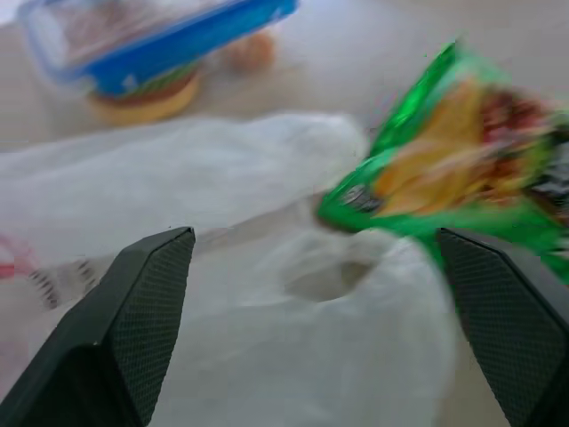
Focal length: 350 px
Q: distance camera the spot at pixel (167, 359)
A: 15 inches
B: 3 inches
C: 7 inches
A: B
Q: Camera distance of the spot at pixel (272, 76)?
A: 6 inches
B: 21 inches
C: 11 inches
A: C
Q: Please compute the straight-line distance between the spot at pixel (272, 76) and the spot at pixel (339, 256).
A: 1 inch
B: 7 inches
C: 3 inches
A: B
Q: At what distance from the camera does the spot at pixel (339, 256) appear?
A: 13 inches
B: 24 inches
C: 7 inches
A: C
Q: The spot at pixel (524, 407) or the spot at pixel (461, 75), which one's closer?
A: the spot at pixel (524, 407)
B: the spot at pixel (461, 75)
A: A
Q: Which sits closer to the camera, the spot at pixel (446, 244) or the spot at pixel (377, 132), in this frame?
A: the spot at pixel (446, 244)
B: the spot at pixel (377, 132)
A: A
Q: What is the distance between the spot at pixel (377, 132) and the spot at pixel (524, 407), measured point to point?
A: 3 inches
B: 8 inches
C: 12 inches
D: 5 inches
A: B
